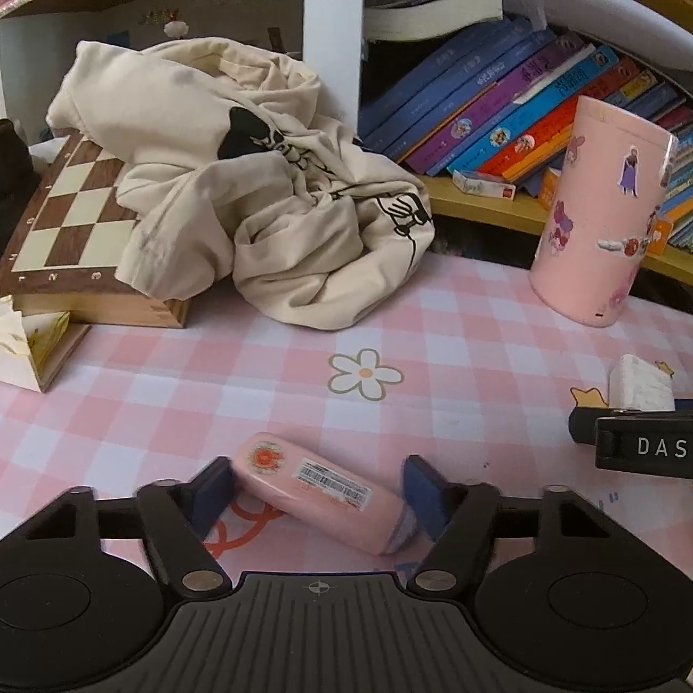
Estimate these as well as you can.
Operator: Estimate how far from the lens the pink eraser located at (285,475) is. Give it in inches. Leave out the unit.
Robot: 5.6
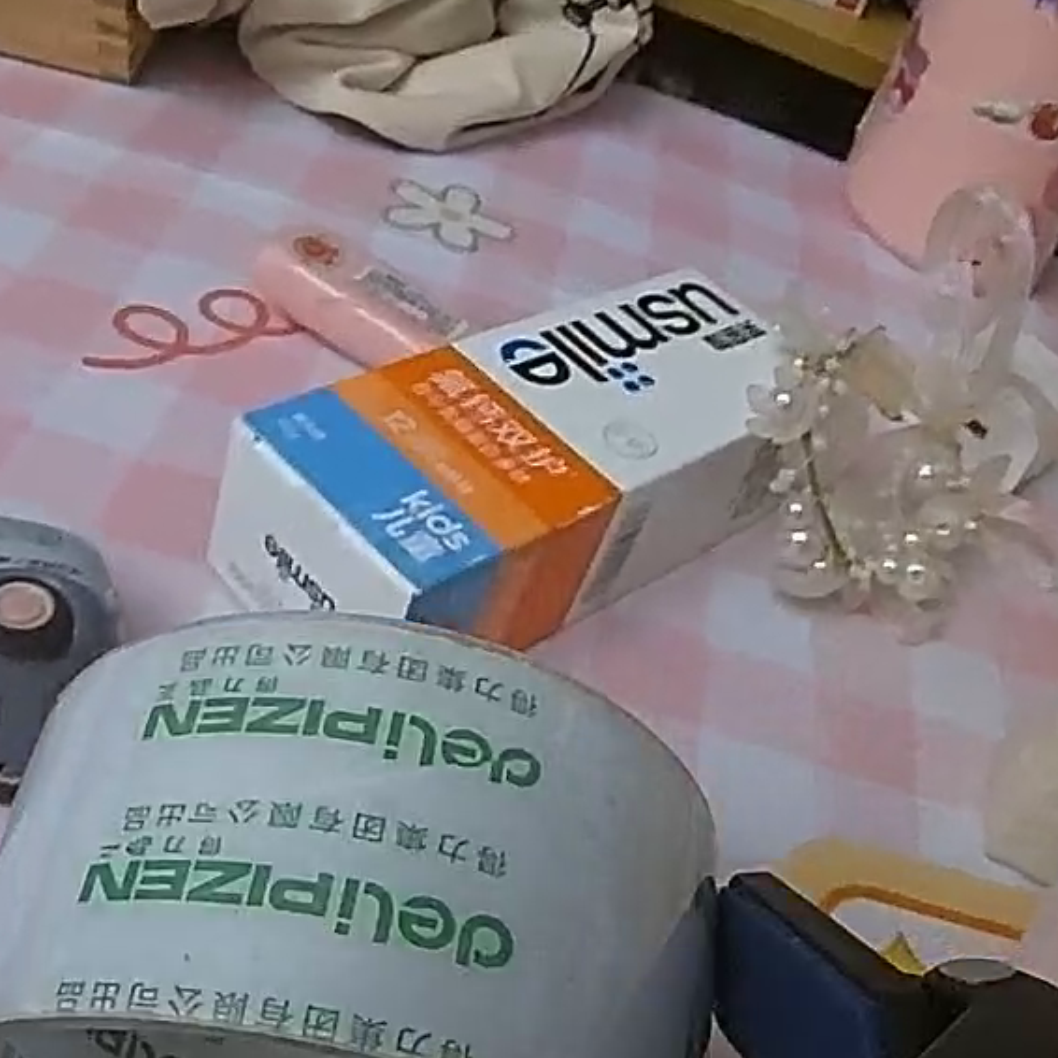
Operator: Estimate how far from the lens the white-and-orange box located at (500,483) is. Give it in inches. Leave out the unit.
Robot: 10.3
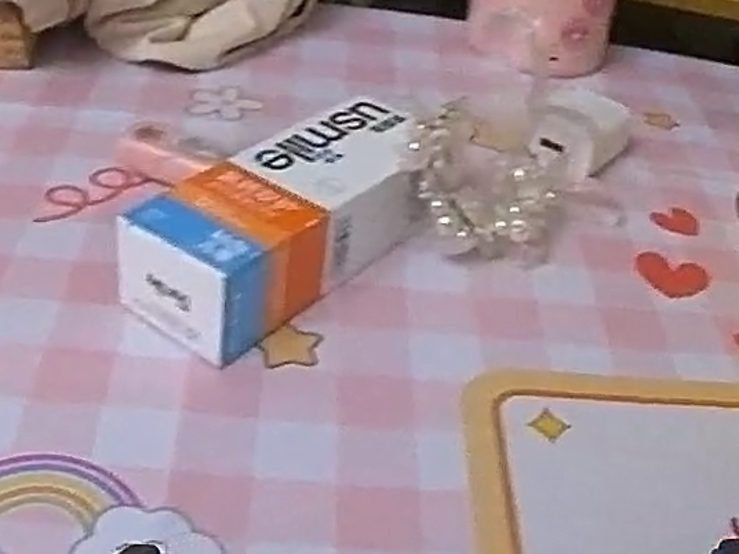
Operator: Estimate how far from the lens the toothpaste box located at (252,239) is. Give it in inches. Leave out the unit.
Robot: 13.7
